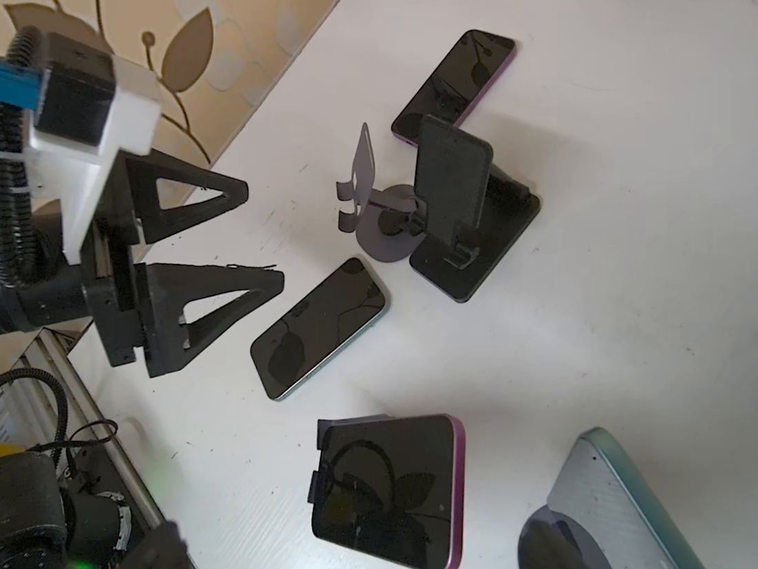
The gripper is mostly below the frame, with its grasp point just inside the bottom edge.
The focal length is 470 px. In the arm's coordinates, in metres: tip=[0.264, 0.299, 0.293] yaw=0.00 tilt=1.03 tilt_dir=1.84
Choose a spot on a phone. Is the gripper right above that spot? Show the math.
Phone: pixel (628, 524)
Where the gripper would land: (516, 559)
Error right in the picture ≈ 0.059 m
Error up in the picture ≈ 0.009 m
Picture right, in the arm's axes = (cos(yaw), sin(yaw)) = (cos(0.00), sin(0.00)) = (1.000, 0.000)
Picture up, in the arm's axes = (-sin(yaw), cos(yaw)) = (0.000, 1.000)
Move = error right * picture right + error up * picture up = 0.059 * (1.000, 0.000) + 0.009 * (0.000, 1.000) = (0.059, 0.009) m
Goal = tip + move = (0.264, 0.299) + (0.059, 0.009) = (0.323, 0.308) m
Distance to move = sqrt(0.059^2 + 0.009^2) = 0.060 m
Lined up (within 0.02 m)? 0.060 >= 0.02, so no
